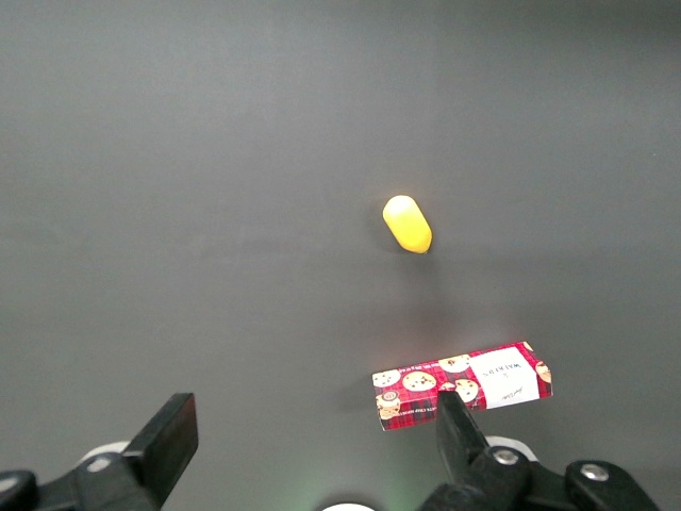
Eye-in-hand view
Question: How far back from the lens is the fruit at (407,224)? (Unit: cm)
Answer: 53.8 centimetres

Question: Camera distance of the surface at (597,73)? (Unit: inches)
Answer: 21.2 inches

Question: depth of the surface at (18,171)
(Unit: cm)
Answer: 56.1 centimetres

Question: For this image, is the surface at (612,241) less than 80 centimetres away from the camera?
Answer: yes

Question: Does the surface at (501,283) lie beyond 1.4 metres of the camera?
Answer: no

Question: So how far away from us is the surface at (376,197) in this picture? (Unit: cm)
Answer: 57.3 centimetres

